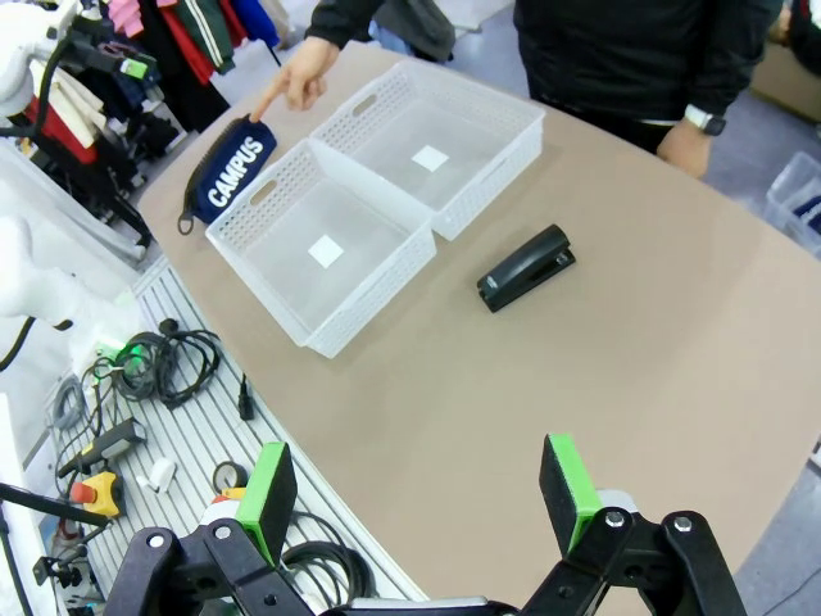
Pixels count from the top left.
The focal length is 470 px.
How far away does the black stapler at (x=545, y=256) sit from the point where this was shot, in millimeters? Depth: 493 millimeters.
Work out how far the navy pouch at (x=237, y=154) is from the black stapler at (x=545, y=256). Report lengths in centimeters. That's roughly 57.3 centimeters.
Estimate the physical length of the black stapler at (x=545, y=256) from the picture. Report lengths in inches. Estimated 4.5 inches.
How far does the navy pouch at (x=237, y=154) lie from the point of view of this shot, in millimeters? 759 millimeters from the camera.
